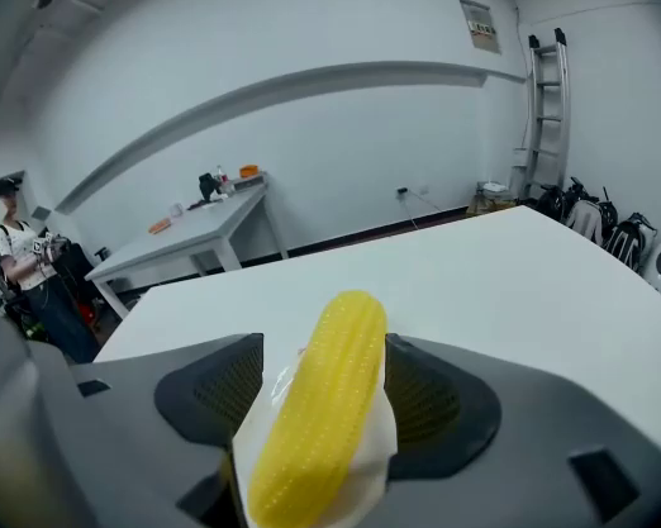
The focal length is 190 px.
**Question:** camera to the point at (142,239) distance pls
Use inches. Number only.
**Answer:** 32.9

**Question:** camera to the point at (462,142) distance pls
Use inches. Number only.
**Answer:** 56.3

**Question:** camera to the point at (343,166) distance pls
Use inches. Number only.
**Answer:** 57.0

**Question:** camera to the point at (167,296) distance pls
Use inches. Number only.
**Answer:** 11.7

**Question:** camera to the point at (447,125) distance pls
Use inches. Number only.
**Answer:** 52.3

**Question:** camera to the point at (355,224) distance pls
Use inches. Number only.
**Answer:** 70.1

